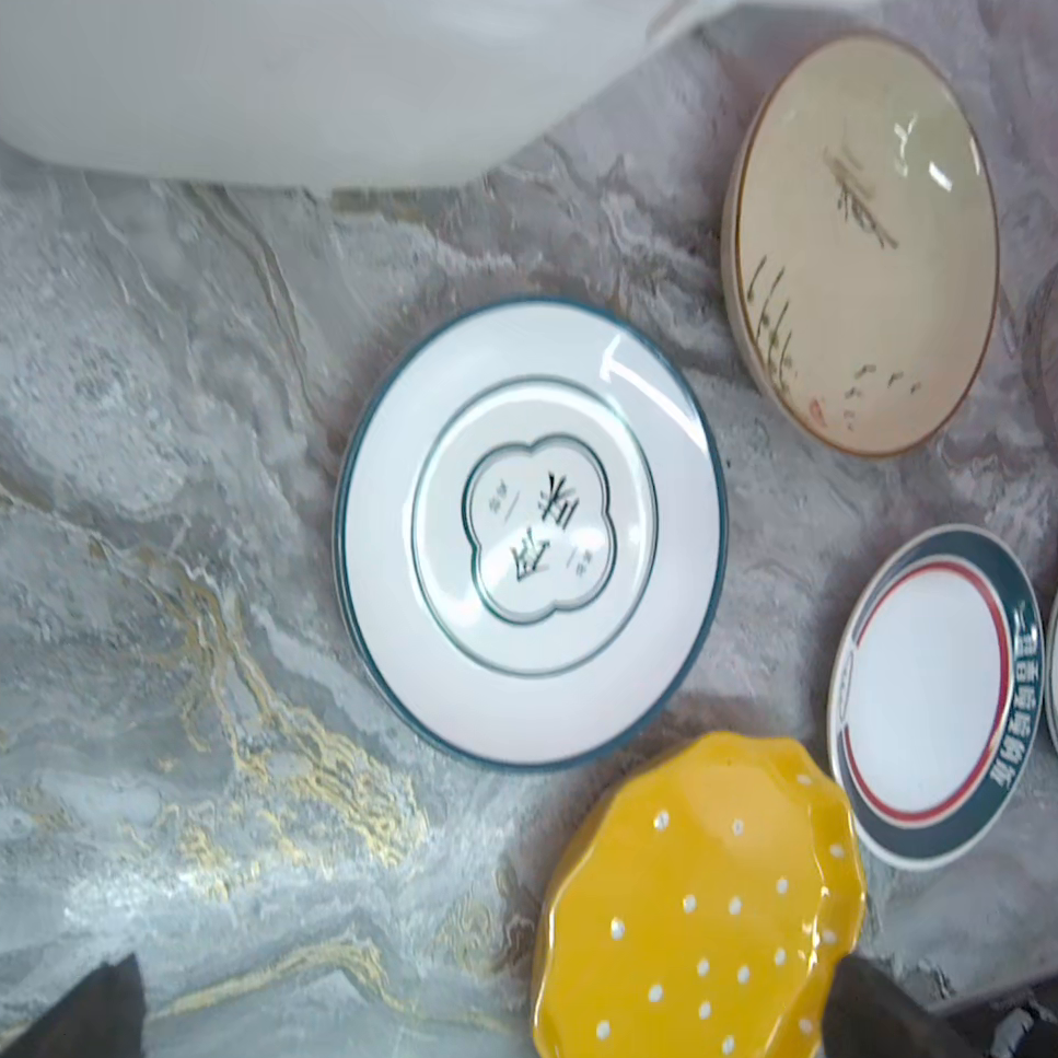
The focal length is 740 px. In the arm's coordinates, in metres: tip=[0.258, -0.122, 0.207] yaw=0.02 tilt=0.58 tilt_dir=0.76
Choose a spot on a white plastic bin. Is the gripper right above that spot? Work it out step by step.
White plastic bin: at (254, 59)
Going straight down, the gripper lands at: (253, 680)
Offset right in the picture ~ -0.010 m
Offset up in the picture ~ 0.150 m
Picture right, in the arm's axes = (cos(yaw), sin(yaw)) = (cos(0.02), sin(0.02)) = (1.000, 0.020)
Picture up, in the arm's axes = (-sin(yaw), cos(yaw)) = (-0.020, 1.000)
Move = offset right * picture right + offset up * picture up = -0.010 * (1.000, 0.020) + 0.150 * (-0.020, 1.000) = (-0.013, 0.150) m
Target = tip + move = (0.258, -0.122) + (-0.013, 0.150) = (0.245, 0.028) m
Length of the move = sqrt((-0.013)**2 + 0.150**2) = 0.151 m
Lined up (within 0.02 m)? 0.151 >= 0.02, so no
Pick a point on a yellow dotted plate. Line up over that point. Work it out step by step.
Yellow dotted plate: at (706, 888)
Going straight down, the gripper lands at: (253, 680)
Offset right in the picture ~ 0.213 m
Offset up in the picture ~ -0.118 m
Picture right, in the arm's axes = (cos(yaw), sin(yaw)) = (cos(0.02), sin(0.02)) = (1.000, 0.020)
Picture up, in the arm's axes = (-sin(yaw), cos(yaw)) = (-0.020, 1.000)
Move = offset right * picture right + offset up * picture up = 0.213 * (1.000, 0.020) + (-0.118) * (-0.020, 1.000) = (0.215, -0.114) m
Target = tip + move = (0.258, -0.122) + (0.215, -0.114) = (0.473, -0.236) m
Length of the move = sqrt(0.215**2 + (-0.114)**2) = 0.243 m
Lined up before moving (within 0.02 m)? 0.243 >= 0.02, so no
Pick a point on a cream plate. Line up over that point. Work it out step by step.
Cream plate: at (859, 255)
Going straight down, the gripper lands at: (253, 680)
Offset right in the picture ~ 0.303 m
Offset up in the picture ~ 0.178 m
Picture right, in the arm's axes = (cos(yaw), sin(yaw)) = (cos(0.02), sin(0.02)) = (1.000, 0.020)
Picture up, in the arm's axes = (-sin(yaw), cos(yaw)) = (-0.020, 1.000)
Move = offset right * picture right + offset up * picture up = 0.303 * (1.000, 0.020) + 0.178 * (-0.020, 1.000) = (0.299, 0.184) m
Target = tip + move = (0.258, -0.122) + (0.299, 0.184) = (0.557, 0.062) m
Length of the move = sqrt(0.299**2 + 0.184**2) = 0.351 m
Lined up before moving (within 0.02 m)? 0.351 >= 0.02, so no
